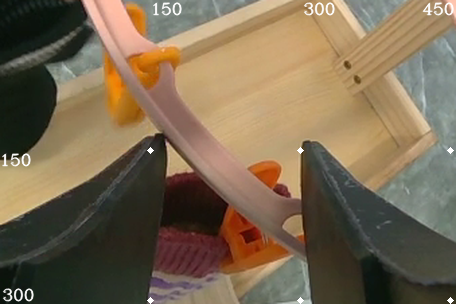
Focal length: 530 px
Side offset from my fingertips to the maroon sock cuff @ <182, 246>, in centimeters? Best guess: 1.8 centimetres left.
